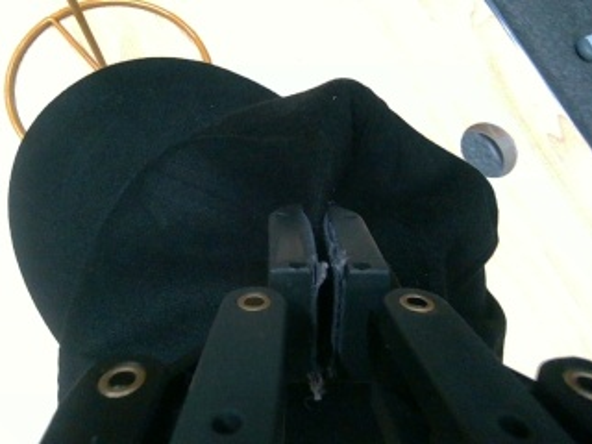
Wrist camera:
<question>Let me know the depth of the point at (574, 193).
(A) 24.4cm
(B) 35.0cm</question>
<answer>(B)</answer>
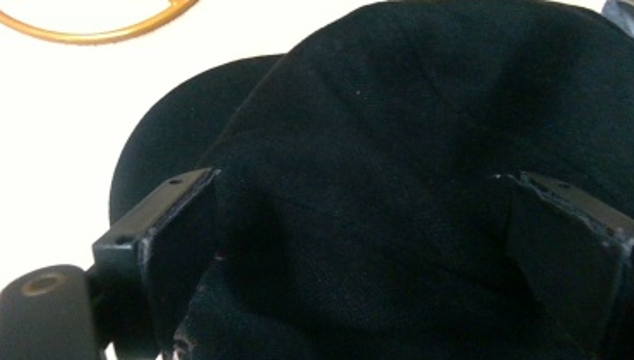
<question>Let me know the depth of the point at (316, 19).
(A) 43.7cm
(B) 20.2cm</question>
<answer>(B)</answer>
